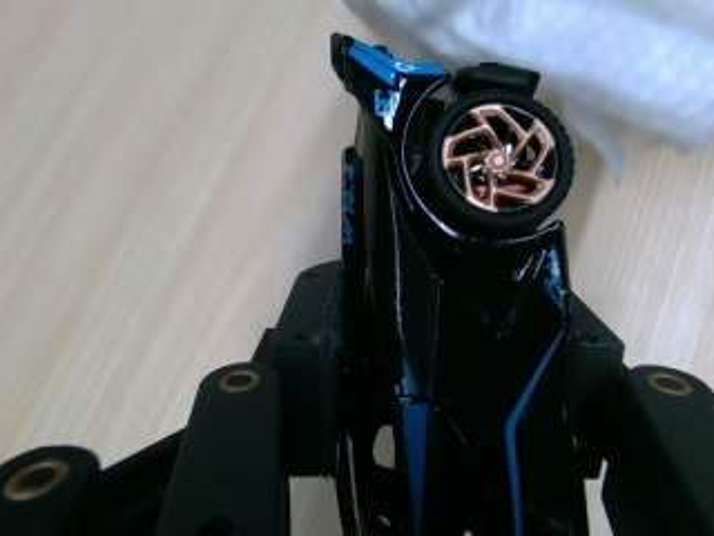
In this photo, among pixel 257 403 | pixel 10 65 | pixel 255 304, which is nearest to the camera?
pixel 257 403

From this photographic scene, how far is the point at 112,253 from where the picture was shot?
175 millimetres

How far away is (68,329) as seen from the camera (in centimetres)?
17.1

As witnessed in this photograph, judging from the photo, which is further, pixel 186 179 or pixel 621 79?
pixel 186 179

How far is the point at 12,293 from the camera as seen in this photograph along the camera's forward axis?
181mm

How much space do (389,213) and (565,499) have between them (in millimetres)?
50

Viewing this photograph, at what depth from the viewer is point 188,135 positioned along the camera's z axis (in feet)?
0.592

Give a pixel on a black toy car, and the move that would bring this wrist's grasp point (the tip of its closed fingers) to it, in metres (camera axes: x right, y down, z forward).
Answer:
(433, 324), offset (-0.004, 0.001, -0.041)

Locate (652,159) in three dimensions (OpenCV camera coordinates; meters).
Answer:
(0.087, -0.032, 0.137)

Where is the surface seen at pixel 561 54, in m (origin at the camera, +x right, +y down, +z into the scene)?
(0.028, -0.030, 0.066)

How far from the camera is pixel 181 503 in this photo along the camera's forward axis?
0.161 feet

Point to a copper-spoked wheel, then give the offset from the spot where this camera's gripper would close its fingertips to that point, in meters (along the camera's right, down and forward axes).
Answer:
(494, 164), offset (0.003, -0.021, -0.050)

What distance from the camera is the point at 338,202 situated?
0.159 metres

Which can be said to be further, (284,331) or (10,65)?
(10,65)

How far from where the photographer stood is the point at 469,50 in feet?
0.225

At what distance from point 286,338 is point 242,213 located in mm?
100

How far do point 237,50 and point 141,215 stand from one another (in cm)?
7.2

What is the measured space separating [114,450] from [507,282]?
14.2 cm

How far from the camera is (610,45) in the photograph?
0.252 feet
